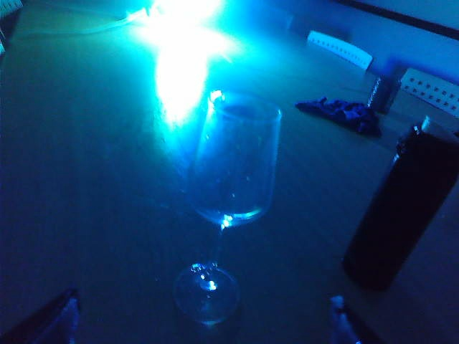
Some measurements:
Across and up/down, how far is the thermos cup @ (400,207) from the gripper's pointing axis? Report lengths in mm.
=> right: 183 mm; down: 122 mm
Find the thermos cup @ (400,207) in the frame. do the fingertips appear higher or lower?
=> lower
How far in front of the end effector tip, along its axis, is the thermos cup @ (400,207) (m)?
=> approx. 0.225 m
